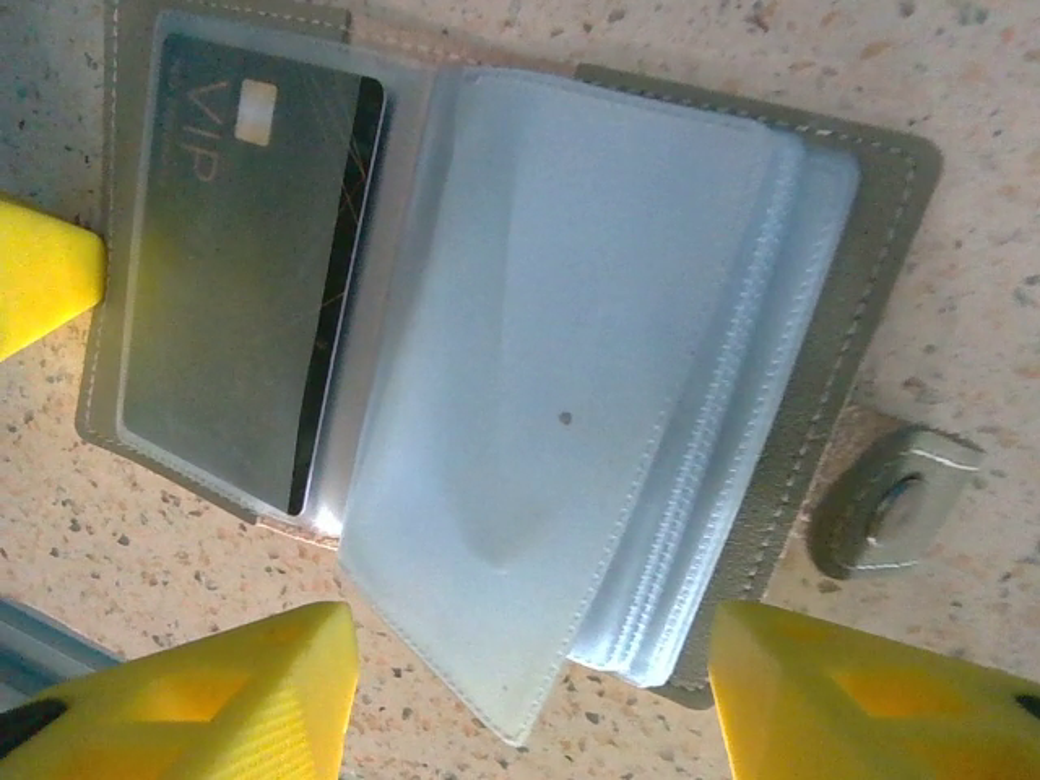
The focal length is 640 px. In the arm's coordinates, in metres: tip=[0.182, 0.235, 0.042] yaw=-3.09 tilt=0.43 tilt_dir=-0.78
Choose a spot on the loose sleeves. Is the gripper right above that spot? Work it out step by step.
Loose sleeves: pixel (553, 407)
Where the gripper would land: (565, 575)
Error right in the image ≈ -0.001 m
Error up in the image ≈ 0.030 m
Image right, in the arm's axes = (cos(yaw), sin(yaw)) = (cos(-3.09), sin(-3.09)) = (-0.999, -0.052)
Image up, in the arm's axes = (-sin(yaw), cos(yaw)) = (0.052, -0.999)
Move = error right · image right + error up · image up = -0.001 · (-0.999, -0.052) + 0.030 · (0.052, -0.999) = (0.003, -0.030) m
Target = tip + move = (0.182, 0.235) + (0.003, -0.030) = (0.185, 0.205) m
Length of the move = √(0.003² + (-0.030)²) = 0.030 m
Lined up (within 0.02 m)? 0.030 ≥ 0.02, so no
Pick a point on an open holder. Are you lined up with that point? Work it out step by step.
Open holder: pixel (886, 187)
Where the gripper would land: (565, 575)
Error right in the image ≈ 0.049 m
Error up in the image ≈ 0.065 m
Image right, in the arm's axes = (cos(yaw), sin(yaw)) = (cos(-3.09), sin(-3.09)) = (-0.999, -0.052)
Image up, in the arm's axes = (-sin(yaw), cos(yaw)) = (0.052, -0.999)
Move = error right · image right + error up · image up = 0.049 · (-0.999, -0.052) + 0.065 · (0.052, -0.999) = (-0.046, -0.067) m
Target = tip + move = (0.182, 0.235) + (-0.046, -0.067) = (0.136, 0.168) m
Length of the move = √((-0.046)² + (-0.067)²) = 0.081 m
Lined up (within 0.02 m)? 0.081 ≥ 0.02, so no
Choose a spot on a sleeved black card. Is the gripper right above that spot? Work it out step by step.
Sleeved black card: pixel (244, 277)
Where the gripper would land: (565, 575)
Error right in the image ≈ -0.065 m
Error up in the image ≈ 0.053 m
Image right, in the arm's axes = (cos(yaw), sin(yaw)) = (cos(-3.09), sin(-3.09)) = (-0.999, -0.052)
Image up, in the arm's axes = (-sin(yaw), cos(yaw)) = (0.052, -0.999)
Move = error right · image right + error up · image up = -0.065 · (-0.999, -0.052) + 0.053 · (0.052, -0.999) = (0.068, -0.050) m
Target = tip + move = (0.182, 0.235) + (0.068, -0.050) = (0.250, 0.185) m
Length of the move = √(0.068² + (-0.050)²) = 0.084 m
Lined up (within 0.02 m)? 0.084 ≥ 0.02, so no
